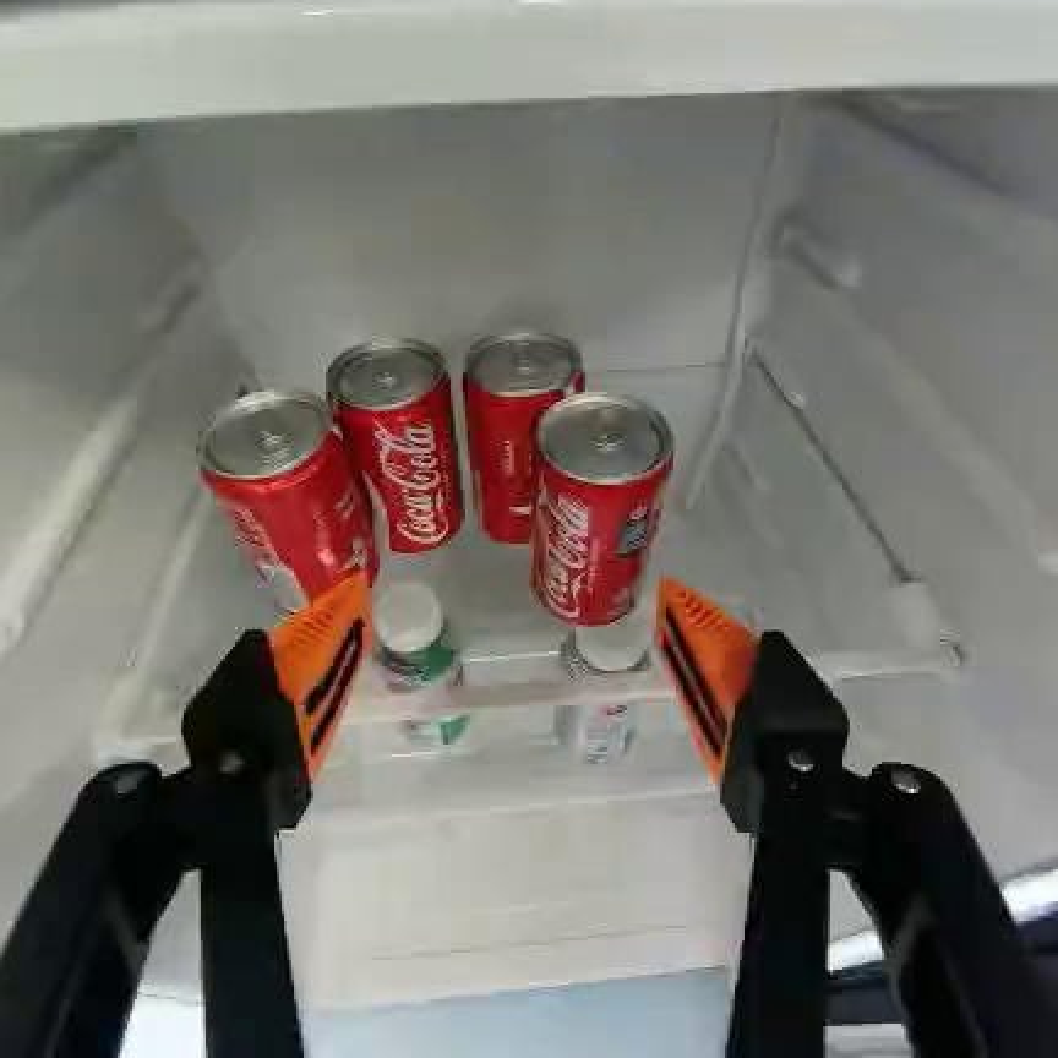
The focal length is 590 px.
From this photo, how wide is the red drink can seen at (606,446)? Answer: 0.049 meters
